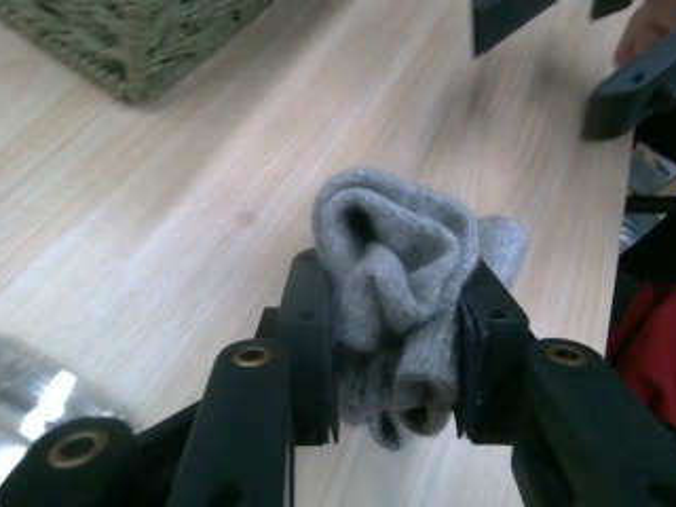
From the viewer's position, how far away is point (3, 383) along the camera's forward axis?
0.362 feet

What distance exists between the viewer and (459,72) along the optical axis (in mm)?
233

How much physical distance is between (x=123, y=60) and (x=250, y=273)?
76 mm

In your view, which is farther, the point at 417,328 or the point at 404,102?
the point at 404,102

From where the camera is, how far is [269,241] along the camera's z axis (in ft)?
0.506

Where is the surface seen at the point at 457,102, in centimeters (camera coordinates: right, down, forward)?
(5.8, -7.3, 22.2)

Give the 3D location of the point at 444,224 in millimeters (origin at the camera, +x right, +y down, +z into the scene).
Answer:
(21, -6, 90)

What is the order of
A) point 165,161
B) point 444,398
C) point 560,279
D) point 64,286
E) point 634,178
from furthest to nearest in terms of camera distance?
point 634,178 > point 560,279 > point 165,161 > point 64,286 > point 444,398

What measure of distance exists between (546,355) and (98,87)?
159 millimetres

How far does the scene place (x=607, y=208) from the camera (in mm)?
231

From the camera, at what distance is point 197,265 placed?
0.467 feet

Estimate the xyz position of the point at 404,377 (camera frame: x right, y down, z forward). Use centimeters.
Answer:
(1.1, 2.1, 7.7)

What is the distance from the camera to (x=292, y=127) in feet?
0.584

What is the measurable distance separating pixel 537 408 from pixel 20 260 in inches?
5.17

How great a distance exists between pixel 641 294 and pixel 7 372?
0.344 m

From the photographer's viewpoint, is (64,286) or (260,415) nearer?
(260,415)

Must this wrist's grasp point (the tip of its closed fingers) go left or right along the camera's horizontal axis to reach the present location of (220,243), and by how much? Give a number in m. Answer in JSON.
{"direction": "left", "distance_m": 0.048}

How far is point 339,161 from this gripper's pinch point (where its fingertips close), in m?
0.080

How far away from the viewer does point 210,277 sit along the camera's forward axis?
14.2cm

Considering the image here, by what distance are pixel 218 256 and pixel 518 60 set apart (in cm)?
21.1

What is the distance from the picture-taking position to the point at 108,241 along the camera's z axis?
0.444 ft

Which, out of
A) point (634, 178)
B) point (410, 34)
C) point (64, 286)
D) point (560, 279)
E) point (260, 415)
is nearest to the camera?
point (260, 415)

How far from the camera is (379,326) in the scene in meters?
0.084

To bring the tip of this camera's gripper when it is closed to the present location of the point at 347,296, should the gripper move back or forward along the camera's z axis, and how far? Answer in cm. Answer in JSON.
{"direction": "back", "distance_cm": 2.8}

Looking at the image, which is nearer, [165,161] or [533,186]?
[165,161]

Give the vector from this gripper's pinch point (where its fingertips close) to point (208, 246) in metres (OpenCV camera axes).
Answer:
(-0.052, -0.010, 0.033)

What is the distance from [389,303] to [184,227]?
0.288 ft
